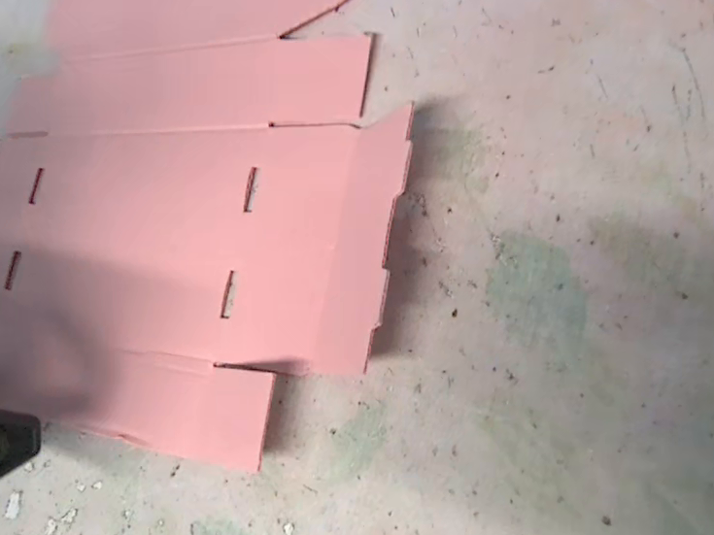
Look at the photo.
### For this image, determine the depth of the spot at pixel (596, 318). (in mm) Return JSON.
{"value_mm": 217}

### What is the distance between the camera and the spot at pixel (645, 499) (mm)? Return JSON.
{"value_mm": 195}

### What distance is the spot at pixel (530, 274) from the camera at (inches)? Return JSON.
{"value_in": 9.1}

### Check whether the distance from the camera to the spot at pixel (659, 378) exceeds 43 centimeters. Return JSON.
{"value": false}

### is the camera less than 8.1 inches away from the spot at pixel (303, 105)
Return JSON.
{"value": false}

